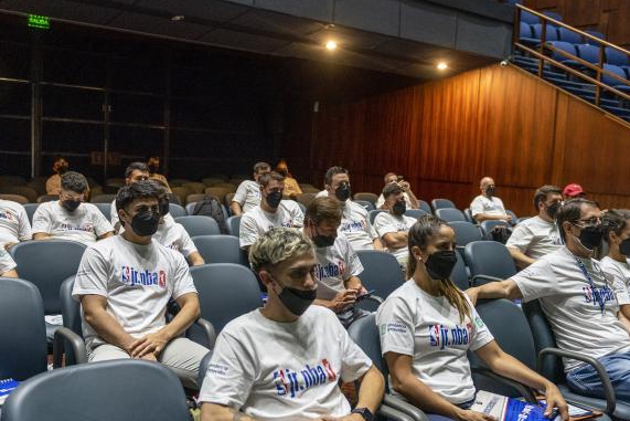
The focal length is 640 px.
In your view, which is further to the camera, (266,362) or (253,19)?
(253,19)

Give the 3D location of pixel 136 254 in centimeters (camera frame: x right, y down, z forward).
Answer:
(-82, 20, 294)

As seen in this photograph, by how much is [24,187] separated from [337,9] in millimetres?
4760

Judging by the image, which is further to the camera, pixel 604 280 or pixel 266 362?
pixel 604 280

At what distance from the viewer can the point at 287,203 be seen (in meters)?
5.09

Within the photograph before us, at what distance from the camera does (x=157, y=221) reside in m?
2.89

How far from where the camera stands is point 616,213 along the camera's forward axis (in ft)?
11.1

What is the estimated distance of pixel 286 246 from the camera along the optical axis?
2.02 metres

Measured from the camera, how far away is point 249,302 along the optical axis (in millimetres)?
3324

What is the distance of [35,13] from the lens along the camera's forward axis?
7.64 meters

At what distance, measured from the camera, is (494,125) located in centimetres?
1005

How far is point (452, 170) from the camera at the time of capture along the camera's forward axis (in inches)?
421

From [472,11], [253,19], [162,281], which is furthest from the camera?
[472,11]

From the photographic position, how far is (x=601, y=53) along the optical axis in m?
9.01

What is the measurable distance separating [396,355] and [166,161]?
1003 cm

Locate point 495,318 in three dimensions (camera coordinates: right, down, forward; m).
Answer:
(0.80, 0.48, 2.82)

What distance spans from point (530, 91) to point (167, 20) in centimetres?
527

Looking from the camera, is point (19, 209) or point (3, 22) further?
point (3, 22)

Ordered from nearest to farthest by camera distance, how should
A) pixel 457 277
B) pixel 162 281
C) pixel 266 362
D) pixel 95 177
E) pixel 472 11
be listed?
pixel 266 362 → pixel 162 281 → pixel 457 277 → pixel 472 11 → pixel 95 177

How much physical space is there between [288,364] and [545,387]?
1079 mm

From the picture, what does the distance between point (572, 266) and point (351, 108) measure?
32.0 ft

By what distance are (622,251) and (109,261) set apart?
8.44 ft

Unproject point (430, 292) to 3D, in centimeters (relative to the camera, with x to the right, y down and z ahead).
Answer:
(45, 31, 246)
